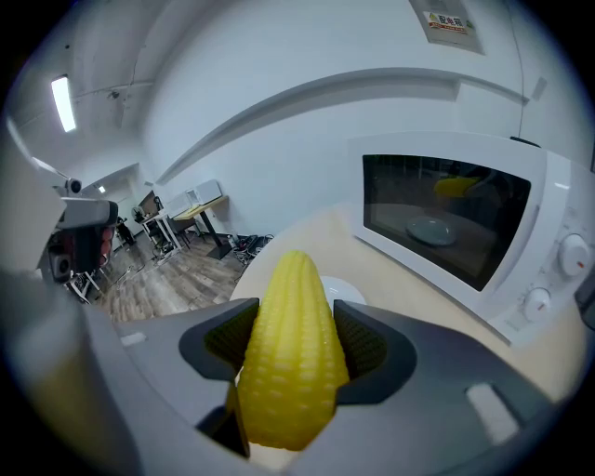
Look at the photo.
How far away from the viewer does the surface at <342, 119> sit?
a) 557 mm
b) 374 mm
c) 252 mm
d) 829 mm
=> d
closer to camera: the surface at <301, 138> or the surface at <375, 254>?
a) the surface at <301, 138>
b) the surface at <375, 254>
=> b
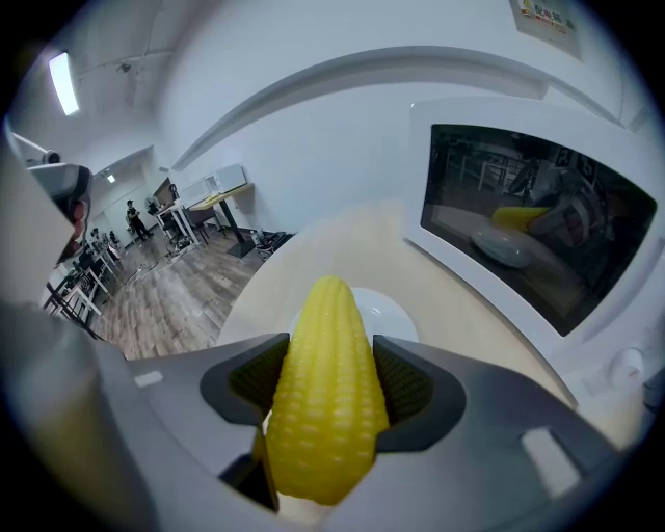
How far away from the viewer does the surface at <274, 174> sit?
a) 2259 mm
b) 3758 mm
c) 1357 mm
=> c
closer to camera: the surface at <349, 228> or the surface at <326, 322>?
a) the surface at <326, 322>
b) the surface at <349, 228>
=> a
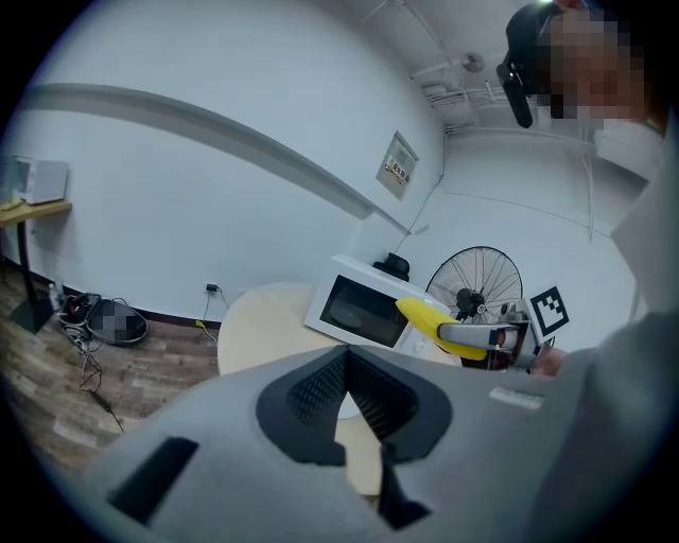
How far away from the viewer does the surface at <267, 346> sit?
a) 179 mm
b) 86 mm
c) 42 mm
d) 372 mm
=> d
